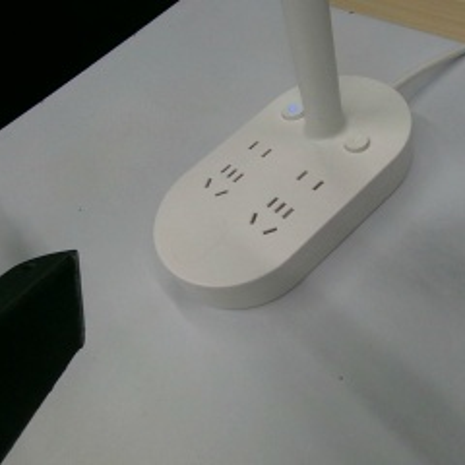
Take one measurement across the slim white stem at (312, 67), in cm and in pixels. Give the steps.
Actual size ≈ 2.1 cm
Endpoints: (295, 70), (335, 65)
Size in pixels = √((335 - 295)² + (70 - 65)²) = 40 px
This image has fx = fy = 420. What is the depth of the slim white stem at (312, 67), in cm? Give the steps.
Distance = focal length · actual size / size in pixels = 420 · 2.1 / 40 = 22.1 cm
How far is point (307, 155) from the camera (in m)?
0.25
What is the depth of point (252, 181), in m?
0.25
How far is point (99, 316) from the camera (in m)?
0.27
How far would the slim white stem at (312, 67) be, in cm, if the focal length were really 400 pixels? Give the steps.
Distance = focal length · actual size / size in pixels = 400 · 2.1 / 40 = 21.0 cm
